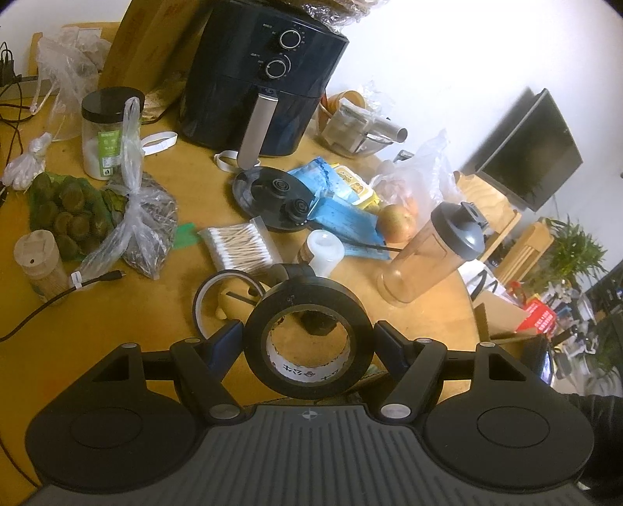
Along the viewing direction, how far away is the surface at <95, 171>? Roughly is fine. 11 inches.
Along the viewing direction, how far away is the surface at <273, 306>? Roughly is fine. 5 inches.
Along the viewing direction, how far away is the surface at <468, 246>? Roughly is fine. 11 inches.
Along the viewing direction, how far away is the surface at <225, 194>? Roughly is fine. 15 inches.
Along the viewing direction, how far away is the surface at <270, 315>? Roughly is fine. 5 inches.
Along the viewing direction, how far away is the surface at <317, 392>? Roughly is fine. 5 inches.
